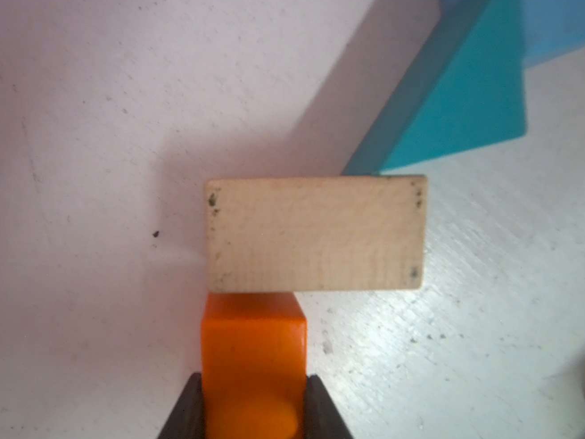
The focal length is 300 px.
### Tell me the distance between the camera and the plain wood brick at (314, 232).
Approximately 8.1 cm

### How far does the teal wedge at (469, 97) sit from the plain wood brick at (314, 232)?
Approximately 4.9 cm

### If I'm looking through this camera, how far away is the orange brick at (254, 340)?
Approximately 8.0 cm

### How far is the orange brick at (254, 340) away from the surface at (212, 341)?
Approximately 1.2 cm

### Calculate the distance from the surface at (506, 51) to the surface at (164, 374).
Approximately 14.0 cm

